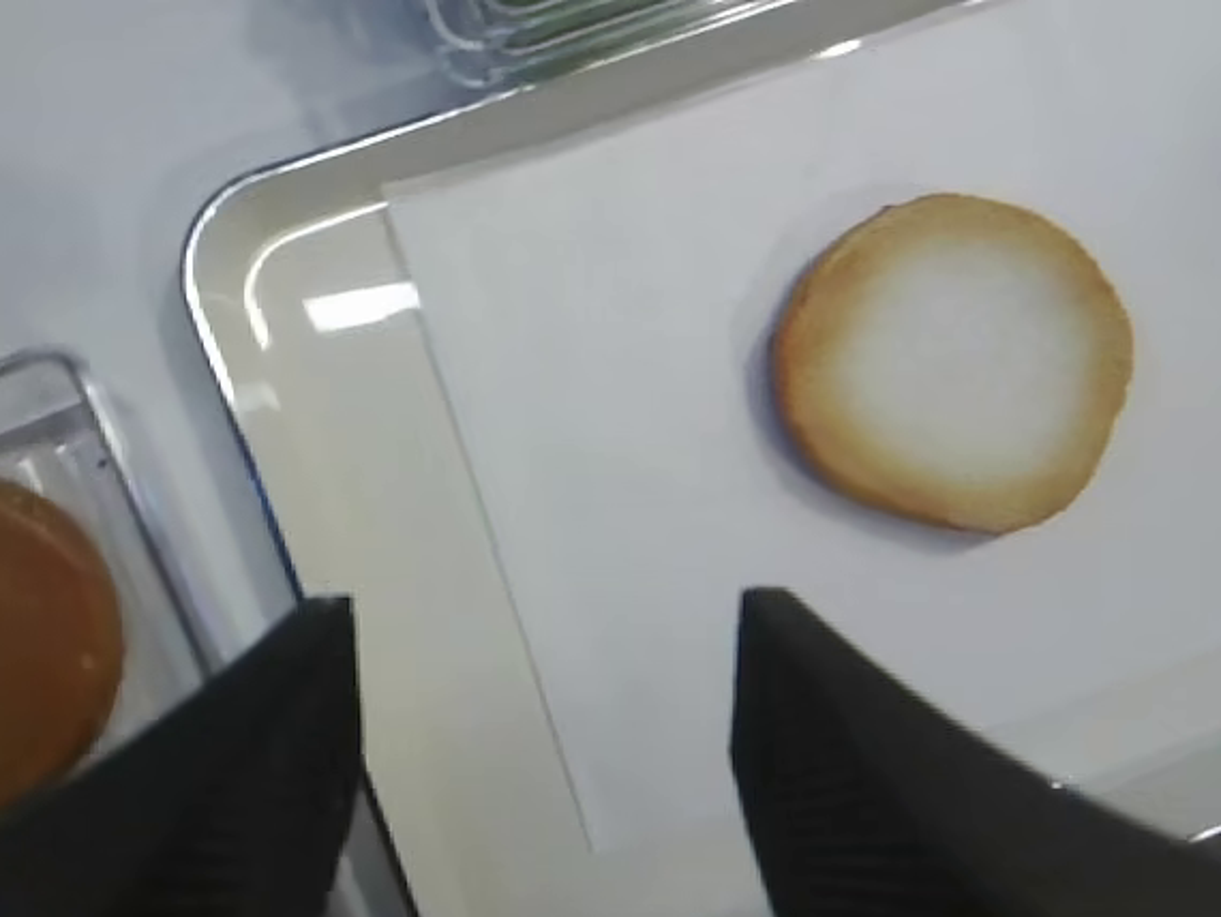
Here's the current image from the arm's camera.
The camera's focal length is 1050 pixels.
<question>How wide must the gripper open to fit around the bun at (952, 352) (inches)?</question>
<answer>I'd estimate 3.8in.</answer>
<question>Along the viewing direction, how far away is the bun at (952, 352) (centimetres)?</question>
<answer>I'd say 29.3cm.</answer>
